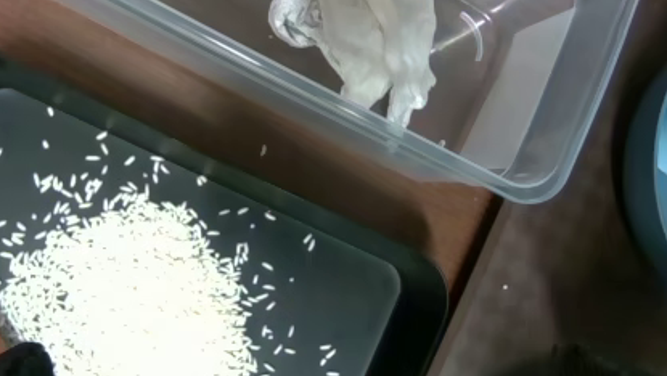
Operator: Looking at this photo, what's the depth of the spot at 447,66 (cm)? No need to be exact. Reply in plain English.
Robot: Relative to the camera, the spot at 447,66 sits at a depth of 32 cm.
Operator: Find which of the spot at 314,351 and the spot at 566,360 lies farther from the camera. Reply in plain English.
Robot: Of the spot at 314,351 and the spot at 566,360, the more remote from the camera is the spot at 314,351.
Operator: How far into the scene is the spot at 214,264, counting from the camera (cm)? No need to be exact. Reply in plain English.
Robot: The scene depth at the spot at 214,264 is 28 cm.
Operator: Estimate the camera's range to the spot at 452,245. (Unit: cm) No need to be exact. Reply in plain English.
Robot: The distance between the lens and the spot at 452,245 is 32 cm.
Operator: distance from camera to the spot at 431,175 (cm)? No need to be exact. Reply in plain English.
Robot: The spot at 431,175 sits 29 cm from the camera.
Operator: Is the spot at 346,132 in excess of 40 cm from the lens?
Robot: No.
